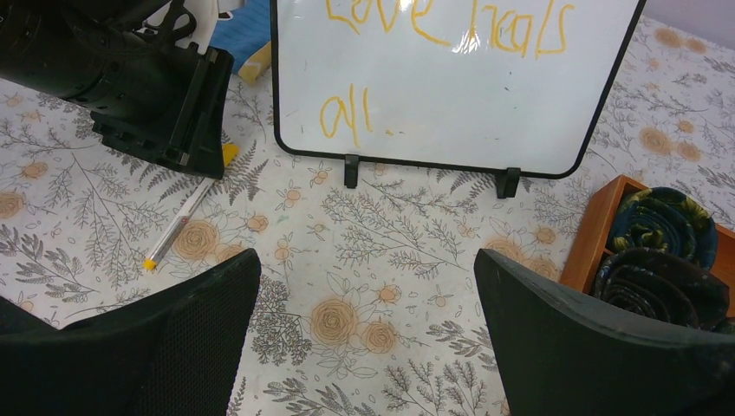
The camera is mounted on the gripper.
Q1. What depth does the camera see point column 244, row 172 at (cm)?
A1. 37.6

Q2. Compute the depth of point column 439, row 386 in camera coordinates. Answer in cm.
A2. 31.0

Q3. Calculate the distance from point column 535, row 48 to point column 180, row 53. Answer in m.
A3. 0.279

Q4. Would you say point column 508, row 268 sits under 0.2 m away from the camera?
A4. yes

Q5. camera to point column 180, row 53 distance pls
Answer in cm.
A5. 26.4

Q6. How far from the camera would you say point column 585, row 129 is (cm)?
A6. 34.8

